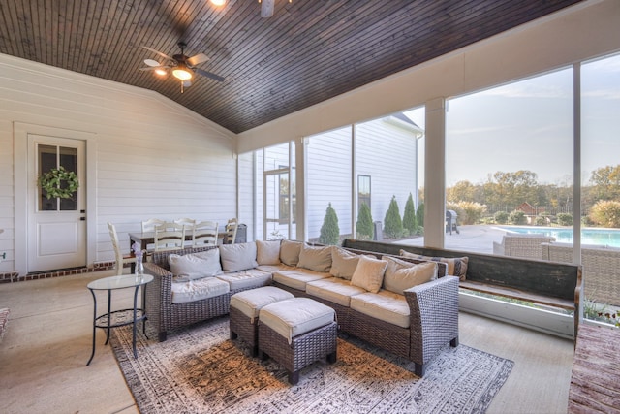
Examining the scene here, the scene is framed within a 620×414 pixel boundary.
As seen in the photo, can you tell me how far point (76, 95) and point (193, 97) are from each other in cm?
208

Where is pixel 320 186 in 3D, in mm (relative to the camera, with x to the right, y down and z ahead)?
(229, -459, 6383)

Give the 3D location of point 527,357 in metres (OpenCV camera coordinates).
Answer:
(1.94, 1.34, 2.52)

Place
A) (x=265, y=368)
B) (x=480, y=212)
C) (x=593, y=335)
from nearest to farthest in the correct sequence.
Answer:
(x=593, y=335)
(x=265, y=368)
(x=480, y=212)

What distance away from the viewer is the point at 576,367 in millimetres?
1461

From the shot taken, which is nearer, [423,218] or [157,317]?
[157,317]

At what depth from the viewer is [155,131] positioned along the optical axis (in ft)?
20.6

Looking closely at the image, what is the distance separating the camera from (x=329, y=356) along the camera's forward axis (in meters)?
2.44

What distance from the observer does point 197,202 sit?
692 centimetres

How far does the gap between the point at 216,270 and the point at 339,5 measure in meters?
3.48

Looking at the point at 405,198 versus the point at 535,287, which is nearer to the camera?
the point at 535,287

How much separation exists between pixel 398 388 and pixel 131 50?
581cm

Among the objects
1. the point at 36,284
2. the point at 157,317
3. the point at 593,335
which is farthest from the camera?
the point at 36,284

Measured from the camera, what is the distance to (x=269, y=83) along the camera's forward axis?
16.6 ft

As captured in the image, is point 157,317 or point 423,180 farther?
point 423,180

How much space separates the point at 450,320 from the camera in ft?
8.57

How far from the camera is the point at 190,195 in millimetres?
6812

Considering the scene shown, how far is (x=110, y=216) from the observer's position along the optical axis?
226 inches

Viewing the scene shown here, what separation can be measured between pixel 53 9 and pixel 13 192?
3145mm

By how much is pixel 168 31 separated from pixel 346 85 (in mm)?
2758

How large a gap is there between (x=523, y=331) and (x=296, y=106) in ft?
16.4

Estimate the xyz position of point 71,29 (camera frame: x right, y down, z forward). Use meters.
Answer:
(-3.43, -2.55, 4.07)

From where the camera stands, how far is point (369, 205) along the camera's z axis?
19.1ft
